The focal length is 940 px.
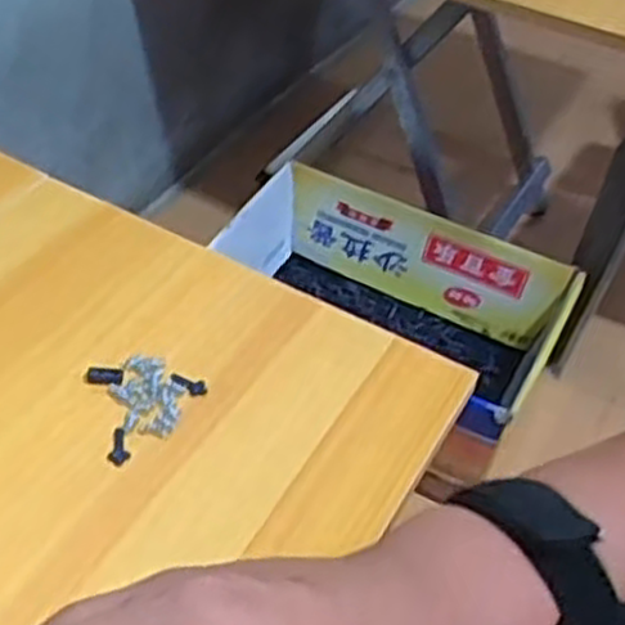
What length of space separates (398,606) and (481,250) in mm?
902

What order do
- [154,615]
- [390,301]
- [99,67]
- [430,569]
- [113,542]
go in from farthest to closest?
[390,301]
[99,67]
[113,542]
[430,569]
[154,615]

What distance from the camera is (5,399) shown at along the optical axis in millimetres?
461

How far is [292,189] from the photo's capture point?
1.195 m

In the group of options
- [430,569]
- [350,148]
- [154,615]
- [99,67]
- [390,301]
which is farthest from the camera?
[350,148]

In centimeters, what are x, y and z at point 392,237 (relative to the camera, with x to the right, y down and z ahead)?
(9.8, -9.4, 117.9)

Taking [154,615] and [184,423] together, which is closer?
[154,615]

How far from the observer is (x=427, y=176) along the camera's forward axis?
1.225 metres

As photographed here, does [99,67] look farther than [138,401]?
Yes

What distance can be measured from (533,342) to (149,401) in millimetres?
767

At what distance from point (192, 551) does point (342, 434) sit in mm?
96

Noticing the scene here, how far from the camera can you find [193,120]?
1538 millimetres

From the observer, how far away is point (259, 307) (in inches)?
20.66

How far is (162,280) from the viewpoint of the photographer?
52.9cm

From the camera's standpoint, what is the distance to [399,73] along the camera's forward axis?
112.9 cm

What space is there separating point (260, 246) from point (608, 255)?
431 mm

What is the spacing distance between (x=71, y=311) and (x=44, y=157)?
2.032 ft

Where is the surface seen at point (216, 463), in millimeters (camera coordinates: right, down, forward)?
(-46, 72, 451)

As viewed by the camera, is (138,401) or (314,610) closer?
(314,610)

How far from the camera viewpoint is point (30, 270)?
0.531 m

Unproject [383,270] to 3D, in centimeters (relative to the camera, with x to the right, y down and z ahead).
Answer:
(8.8, -5.4, 120.6)

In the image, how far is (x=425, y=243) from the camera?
116.1cm

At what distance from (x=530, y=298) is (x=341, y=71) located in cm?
59.2
